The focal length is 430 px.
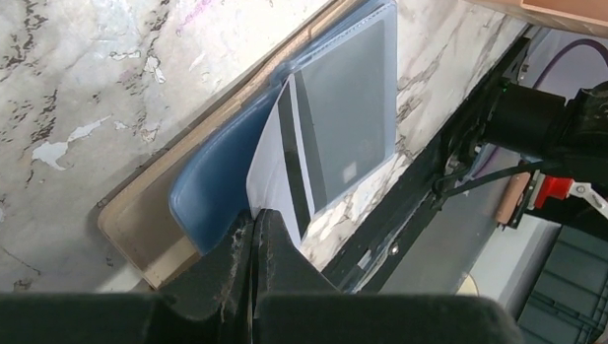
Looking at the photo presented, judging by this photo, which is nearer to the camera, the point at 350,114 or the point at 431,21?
the point at 350,114

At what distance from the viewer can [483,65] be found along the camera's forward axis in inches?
15.39

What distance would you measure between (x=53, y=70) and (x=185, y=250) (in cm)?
7.8

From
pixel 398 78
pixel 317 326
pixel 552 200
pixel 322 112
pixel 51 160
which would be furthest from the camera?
pixel 552 200

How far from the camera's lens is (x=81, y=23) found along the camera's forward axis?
9.6 cm

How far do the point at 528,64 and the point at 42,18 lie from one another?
0.565 m

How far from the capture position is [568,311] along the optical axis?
2280 millimetres

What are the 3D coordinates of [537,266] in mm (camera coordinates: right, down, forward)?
(1326, 537, 2495)

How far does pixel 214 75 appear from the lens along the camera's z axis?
136mm

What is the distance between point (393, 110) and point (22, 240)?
0.569 ft

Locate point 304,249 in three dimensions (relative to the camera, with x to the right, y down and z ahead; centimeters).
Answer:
(0.0, 4.4, 24.1)

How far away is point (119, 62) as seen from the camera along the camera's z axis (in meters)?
0.108

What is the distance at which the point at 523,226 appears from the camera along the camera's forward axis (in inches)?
105.65

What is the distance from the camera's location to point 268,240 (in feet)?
0.360

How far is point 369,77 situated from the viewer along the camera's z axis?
189 millimetres

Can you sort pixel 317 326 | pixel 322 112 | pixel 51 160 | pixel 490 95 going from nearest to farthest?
pixel 317 326 → pixel 51 160 → pixel 322 112 → pixel 490 95

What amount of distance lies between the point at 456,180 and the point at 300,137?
355 mm

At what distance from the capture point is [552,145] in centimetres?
38.5

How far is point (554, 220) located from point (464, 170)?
4.159 ft

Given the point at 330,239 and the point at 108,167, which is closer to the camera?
the point at 108,167

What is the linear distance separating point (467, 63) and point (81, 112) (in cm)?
31.7

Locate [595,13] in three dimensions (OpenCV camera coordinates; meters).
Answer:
(0.177, -0.097, 0.265)

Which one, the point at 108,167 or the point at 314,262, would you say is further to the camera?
the point at 314,262
